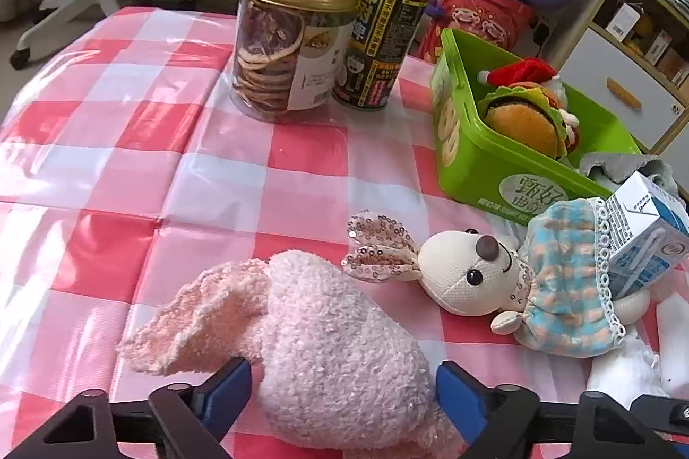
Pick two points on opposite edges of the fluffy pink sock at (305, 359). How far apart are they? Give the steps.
True size: about 6.8 cm
Edge pixels: (272, 430), (347, 274)
Apparent size = sqrt((347 - 272)^2 + (430 - 274)^2) = 173 px
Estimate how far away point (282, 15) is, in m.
0.208
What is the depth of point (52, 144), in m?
0.214
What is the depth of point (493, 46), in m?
0.343
